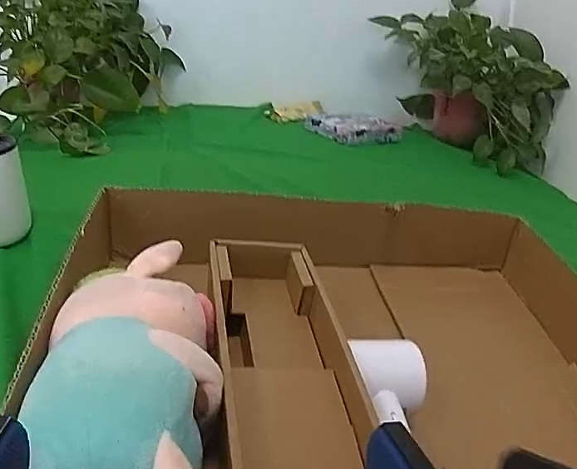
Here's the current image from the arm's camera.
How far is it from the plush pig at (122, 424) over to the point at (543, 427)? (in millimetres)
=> 334 mm
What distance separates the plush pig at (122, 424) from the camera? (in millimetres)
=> 199 mm
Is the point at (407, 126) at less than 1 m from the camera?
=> no
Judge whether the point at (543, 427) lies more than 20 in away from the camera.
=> no
